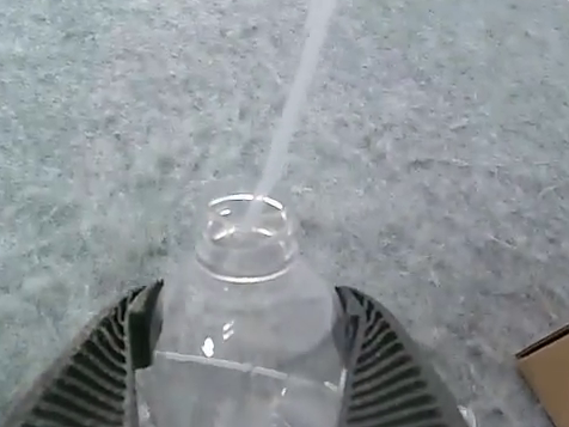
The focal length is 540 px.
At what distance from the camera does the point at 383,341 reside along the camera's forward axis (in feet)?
0.347

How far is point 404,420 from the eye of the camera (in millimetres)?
87

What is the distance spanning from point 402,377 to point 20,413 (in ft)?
0.207

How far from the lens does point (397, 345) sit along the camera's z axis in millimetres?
104

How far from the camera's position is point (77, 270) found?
23.2 cm

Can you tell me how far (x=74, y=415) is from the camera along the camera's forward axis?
86 millimetres

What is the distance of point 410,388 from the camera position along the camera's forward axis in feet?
0.308

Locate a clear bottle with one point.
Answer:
[244,242]

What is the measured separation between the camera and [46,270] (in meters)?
0.230

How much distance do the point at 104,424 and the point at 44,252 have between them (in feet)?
0.550

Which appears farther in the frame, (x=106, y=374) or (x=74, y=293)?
(x=74, y=293)

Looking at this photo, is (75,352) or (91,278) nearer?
(75,352)

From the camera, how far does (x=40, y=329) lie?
21.8cm

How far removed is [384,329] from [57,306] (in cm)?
16.3

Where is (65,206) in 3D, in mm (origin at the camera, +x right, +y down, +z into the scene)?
(-101, -3, 246)

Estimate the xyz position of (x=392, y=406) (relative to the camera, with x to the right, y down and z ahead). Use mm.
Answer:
(18, 32, 90)

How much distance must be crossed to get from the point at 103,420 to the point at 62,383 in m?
0.012

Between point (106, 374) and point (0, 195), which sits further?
point (0, 195)
